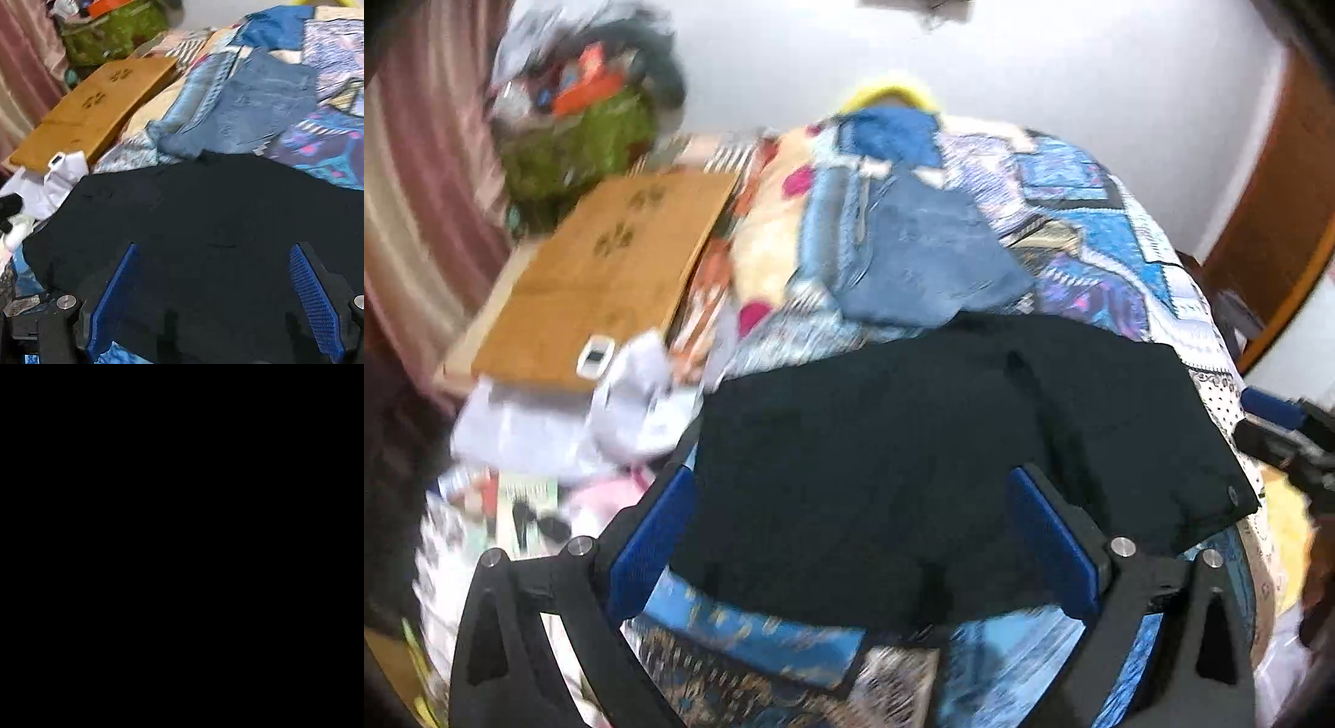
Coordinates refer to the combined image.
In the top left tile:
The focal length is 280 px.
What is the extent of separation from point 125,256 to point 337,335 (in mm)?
80

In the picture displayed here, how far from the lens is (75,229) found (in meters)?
0.345

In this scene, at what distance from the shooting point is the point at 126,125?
66.7 cm

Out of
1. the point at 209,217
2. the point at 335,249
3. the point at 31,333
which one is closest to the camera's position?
the point at 31,333

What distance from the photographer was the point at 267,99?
19.41 inches

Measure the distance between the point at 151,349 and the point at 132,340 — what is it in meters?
0.016

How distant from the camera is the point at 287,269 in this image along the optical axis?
190mm

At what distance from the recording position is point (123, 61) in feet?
2.938

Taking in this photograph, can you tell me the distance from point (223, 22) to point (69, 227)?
1564 millimetres

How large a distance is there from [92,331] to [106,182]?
1.121 ft

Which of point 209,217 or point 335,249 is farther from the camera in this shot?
point 209,217

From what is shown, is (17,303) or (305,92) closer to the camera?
(17,303)

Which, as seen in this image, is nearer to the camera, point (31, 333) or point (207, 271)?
point (31, 333)

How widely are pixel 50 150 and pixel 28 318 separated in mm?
657

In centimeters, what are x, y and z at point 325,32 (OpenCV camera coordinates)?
(34.7, -37.6, 54.5)

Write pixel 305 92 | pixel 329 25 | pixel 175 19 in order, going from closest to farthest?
pixel 305 92, pixel 329 25, pixel 175 19

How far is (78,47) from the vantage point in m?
1.547

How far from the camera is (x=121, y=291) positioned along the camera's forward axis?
3.69 inches

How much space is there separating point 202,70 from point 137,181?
36.9cm

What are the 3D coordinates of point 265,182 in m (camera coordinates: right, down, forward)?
(0.080, 0.000, 0.259)

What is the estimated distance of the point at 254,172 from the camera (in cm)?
27.7

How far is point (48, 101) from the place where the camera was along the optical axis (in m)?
1.530

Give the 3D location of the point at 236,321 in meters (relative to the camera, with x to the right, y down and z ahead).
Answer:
(0.036, 0.097, 0.172)
